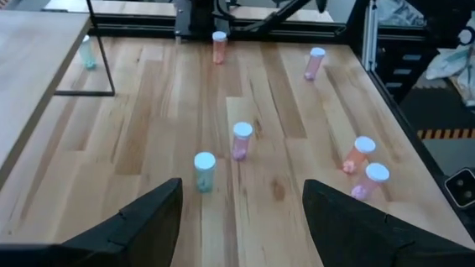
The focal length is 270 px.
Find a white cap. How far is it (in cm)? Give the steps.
Location: (377, 172)
Edges: (366, 172), (388, 172)
Apparent span = 388 − 366 = 22 px
Physical span ≈ 2.9 cm
Distance = focal length × physical span / apparent span = 270 × 2.9 / 22 = 35.6 cm
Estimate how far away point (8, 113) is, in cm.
24.7
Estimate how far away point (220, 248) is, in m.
0.33
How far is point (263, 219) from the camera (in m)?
0.36
